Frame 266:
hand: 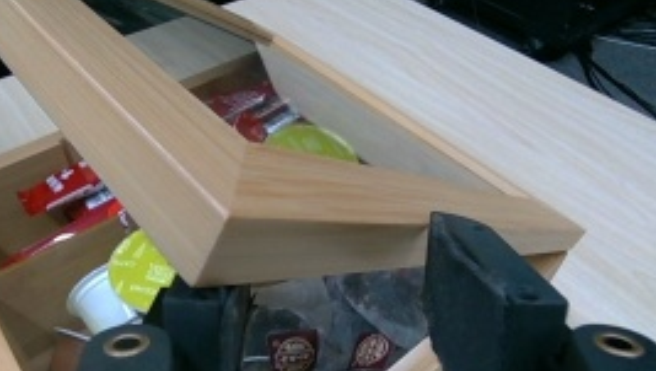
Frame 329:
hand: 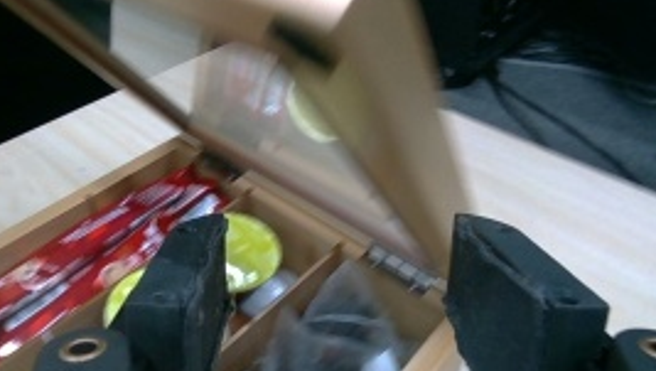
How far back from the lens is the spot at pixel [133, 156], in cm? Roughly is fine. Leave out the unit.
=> 47
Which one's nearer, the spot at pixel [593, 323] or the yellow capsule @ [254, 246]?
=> spot at pixel [593, 323]
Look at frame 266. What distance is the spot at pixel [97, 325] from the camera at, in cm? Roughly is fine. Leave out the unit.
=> 24
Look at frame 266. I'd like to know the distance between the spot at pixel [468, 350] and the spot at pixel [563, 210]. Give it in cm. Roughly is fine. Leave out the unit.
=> 33
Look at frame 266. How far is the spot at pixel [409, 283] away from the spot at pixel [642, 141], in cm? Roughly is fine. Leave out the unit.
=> 31
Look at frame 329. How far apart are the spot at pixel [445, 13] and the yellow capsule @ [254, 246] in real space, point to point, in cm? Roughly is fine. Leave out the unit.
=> 159
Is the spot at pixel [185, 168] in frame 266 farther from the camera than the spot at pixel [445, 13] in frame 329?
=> No.
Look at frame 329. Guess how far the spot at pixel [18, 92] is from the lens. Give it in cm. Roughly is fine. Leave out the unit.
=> 78
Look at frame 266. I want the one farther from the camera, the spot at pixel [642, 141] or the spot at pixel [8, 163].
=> spot at pixel [642, 141]
